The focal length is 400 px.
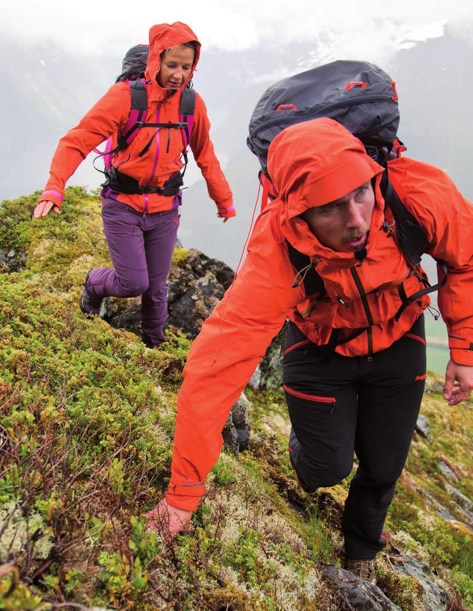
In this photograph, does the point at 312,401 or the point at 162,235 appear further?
the point at 162,235

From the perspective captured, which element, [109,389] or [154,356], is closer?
[109,389]

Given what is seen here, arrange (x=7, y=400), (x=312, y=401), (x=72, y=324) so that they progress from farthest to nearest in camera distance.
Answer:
(x=72, y=324), (x=312, y=401), (x=7, y=400)

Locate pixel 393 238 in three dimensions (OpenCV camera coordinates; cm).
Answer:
(136, -58, 343)

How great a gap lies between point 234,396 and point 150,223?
4.01 metres

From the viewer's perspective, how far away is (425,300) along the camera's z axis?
4.08m

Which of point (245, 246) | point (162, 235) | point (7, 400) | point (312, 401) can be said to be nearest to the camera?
point (7, 400)

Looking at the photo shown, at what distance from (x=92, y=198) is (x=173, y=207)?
27.7 ft

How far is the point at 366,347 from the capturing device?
13.2 feet

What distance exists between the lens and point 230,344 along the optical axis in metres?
3.17

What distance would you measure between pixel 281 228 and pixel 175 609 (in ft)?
8.84

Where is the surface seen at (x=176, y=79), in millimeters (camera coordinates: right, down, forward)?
(-836, -3128, 5508)

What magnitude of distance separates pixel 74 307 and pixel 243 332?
4164mm

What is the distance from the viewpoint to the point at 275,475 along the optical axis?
5.55 metres

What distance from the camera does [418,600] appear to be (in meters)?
4.25

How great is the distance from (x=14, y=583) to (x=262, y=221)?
289cm

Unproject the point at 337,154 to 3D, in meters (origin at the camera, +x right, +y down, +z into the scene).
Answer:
(0.69, -1.04, 2.73)

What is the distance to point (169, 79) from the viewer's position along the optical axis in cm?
550

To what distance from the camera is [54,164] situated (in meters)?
5.34

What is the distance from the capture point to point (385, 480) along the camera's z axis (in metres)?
4.24

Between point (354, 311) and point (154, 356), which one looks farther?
point (154, 356)

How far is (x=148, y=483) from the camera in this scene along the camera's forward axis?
3.23 m

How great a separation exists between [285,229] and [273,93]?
1.40 m
